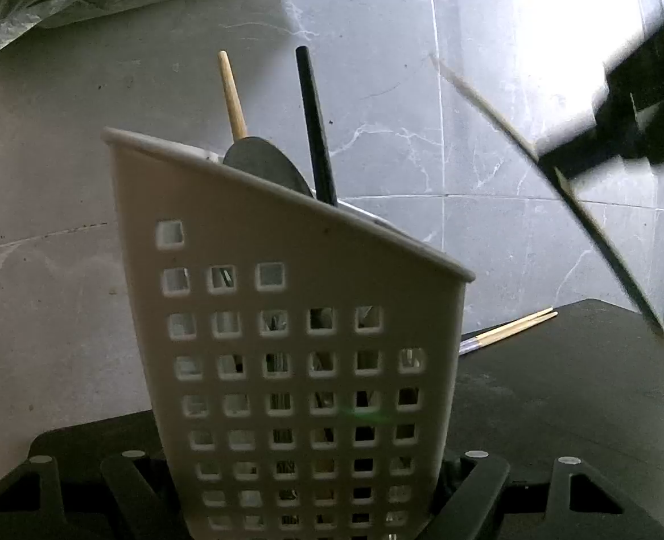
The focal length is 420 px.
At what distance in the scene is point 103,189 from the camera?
250 mm

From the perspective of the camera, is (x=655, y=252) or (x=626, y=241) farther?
(x=655, y=252)

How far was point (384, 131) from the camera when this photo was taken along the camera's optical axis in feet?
1.116

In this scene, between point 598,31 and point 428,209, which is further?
point 598,31

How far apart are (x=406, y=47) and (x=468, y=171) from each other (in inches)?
5.17

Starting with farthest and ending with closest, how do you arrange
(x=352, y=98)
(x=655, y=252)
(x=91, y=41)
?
(x=655, y=252), (x=352, y=98), (x=91, y=41)

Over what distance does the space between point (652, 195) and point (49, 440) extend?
928 mm

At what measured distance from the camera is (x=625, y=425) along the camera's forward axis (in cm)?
24.1

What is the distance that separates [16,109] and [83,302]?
0.145 metres

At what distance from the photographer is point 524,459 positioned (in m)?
0.219

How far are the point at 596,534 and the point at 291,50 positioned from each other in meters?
0.327

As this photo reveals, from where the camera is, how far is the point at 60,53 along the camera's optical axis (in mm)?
215

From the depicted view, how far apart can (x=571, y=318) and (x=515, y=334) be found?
114mm

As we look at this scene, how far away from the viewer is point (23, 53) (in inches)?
7.94

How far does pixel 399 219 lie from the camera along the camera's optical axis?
1.188 ft

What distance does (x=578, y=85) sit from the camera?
46.1 cm

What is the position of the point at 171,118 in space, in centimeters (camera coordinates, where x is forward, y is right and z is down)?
(26.3, -10.6, -10.6)

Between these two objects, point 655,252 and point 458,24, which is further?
point 655,252

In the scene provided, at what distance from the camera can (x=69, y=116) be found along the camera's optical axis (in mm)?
229

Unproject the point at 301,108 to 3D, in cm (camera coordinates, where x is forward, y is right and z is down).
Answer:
(30.4, -2.1, -12.2)

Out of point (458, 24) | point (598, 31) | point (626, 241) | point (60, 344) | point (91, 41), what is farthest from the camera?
point (626, 241)

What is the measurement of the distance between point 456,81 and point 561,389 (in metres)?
0.288

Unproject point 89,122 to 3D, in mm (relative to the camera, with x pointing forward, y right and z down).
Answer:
(237, -156, -103)
